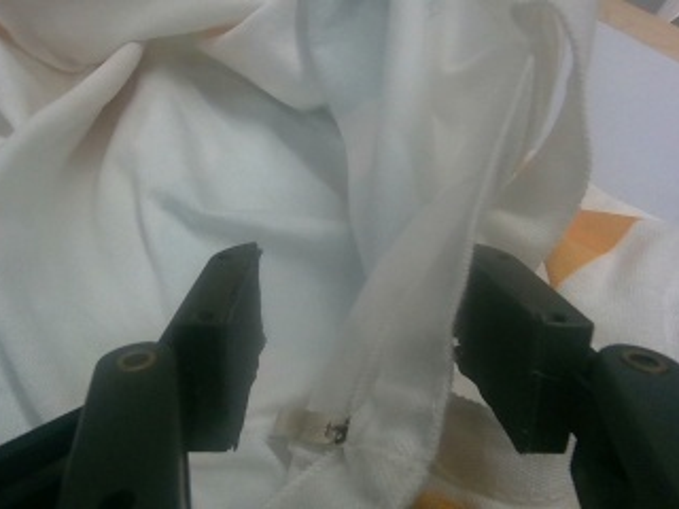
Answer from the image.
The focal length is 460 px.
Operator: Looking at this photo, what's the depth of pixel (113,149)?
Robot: Pixel (113,149) sits about 19.3 cm away.
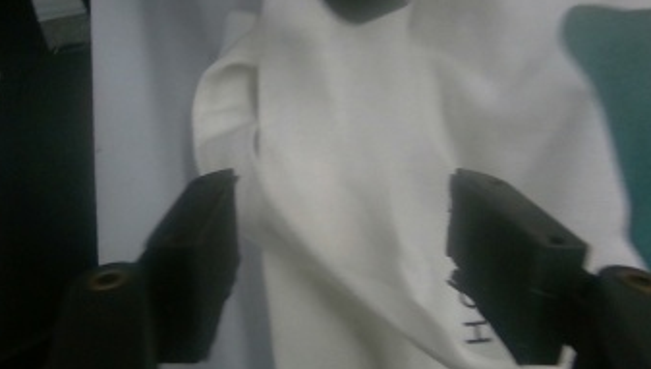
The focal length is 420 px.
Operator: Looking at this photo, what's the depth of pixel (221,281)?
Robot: Pixel (221,281) sits about 8.4 cm away.
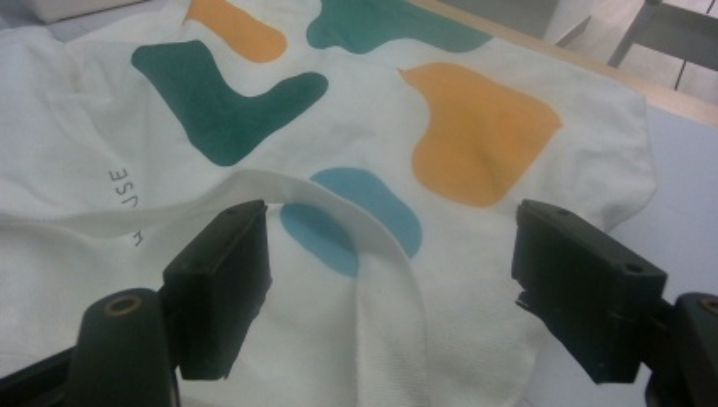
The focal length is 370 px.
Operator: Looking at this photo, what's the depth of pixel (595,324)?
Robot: Pixel (595,324) sits about 7.3 cm away.
